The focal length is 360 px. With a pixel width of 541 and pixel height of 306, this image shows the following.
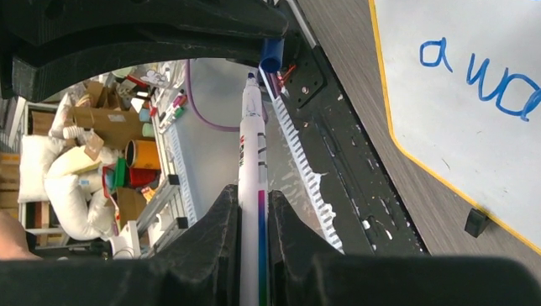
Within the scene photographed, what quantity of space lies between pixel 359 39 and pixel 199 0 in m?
0.393

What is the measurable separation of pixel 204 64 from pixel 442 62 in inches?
26.02

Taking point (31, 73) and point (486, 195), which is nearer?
point (31, 73)

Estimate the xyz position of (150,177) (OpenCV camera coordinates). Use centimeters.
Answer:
(-96.2, 19.9, 290.2)

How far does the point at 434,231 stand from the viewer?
40.1 cm

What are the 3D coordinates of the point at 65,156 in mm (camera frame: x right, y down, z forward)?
(-1704, 31, 2978)

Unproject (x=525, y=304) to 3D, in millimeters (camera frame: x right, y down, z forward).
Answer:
(23, 13, 32)

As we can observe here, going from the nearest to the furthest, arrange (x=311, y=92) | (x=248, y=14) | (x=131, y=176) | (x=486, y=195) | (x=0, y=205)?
(x=248, y=14) < (x=486, y=195) < (x=311, y=92) < (x=131, y=176) < (x=0, y=205)

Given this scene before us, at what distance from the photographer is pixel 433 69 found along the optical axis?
0.288 m

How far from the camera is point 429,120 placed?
1.095 ft

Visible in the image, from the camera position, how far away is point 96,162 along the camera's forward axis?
293.9 centimetres

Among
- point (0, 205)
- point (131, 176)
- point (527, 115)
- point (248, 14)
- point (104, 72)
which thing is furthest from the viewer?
point (0, 205)

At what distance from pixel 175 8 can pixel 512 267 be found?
0.142m

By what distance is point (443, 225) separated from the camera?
395 mm

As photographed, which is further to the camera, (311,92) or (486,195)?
(311,92)

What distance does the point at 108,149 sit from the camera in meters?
2.963

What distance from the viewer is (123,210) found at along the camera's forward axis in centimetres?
272.6

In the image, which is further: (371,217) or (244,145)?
(371,217)

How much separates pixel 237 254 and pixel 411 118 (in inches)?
11.92

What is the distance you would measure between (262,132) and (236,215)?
1.44 inches

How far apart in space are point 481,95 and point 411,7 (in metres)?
0.081

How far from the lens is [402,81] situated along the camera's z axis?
33.3 centimetres

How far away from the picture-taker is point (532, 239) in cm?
30.2
